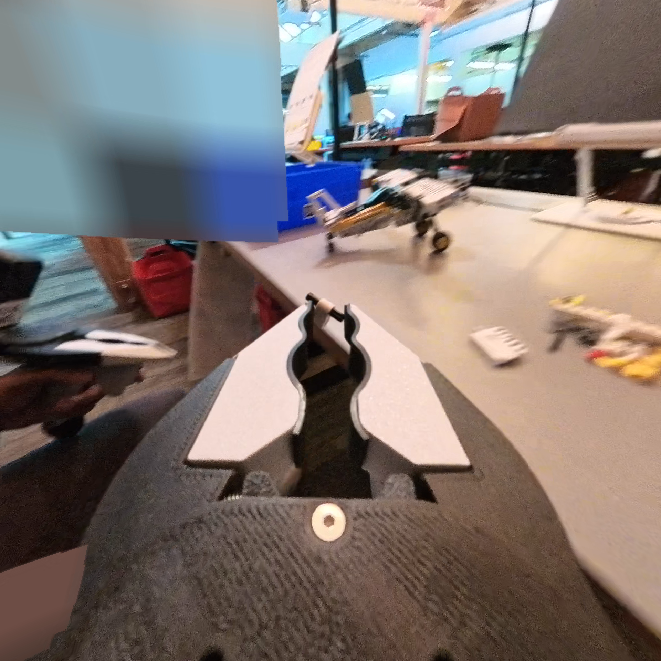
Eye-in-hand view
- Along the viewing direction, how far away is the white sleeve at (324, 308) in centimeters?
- Approximately 15.2 cm.
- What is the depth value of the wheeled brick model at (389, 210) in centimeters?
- Approximately 42.6 cm.
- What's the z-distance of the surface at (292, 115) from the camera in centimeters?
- Approximately 133.4 cm.
